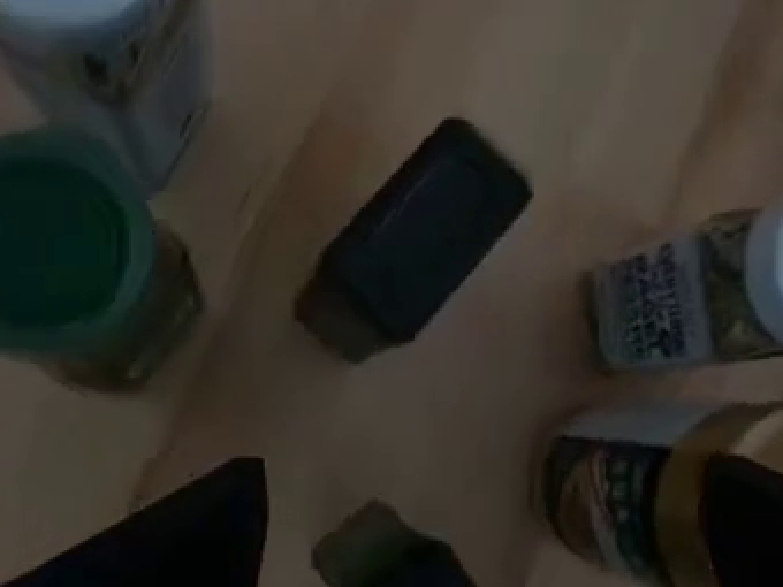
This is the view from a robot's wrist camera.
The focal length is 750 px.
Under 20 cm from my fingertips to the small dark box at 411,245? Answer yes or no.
Yes
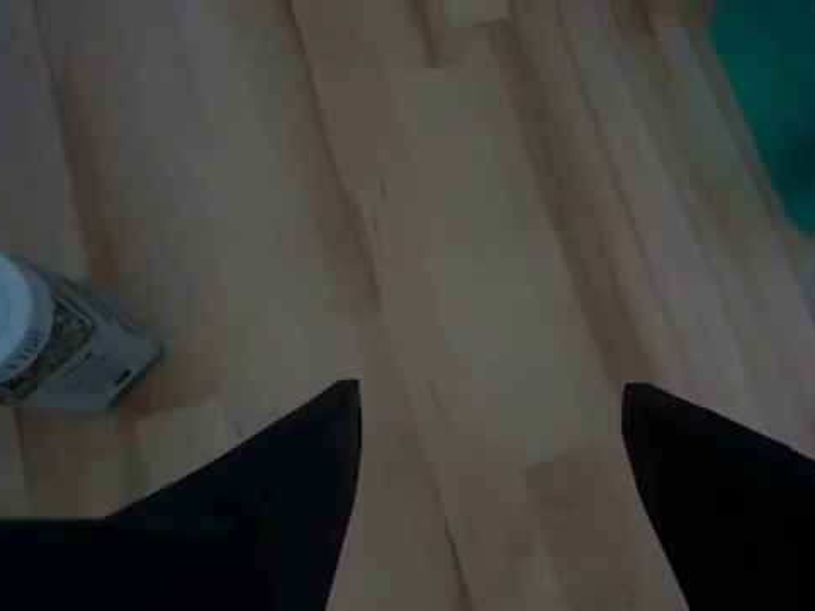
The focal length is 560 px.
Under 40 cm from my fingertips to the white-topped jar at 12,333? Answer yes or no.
Yes
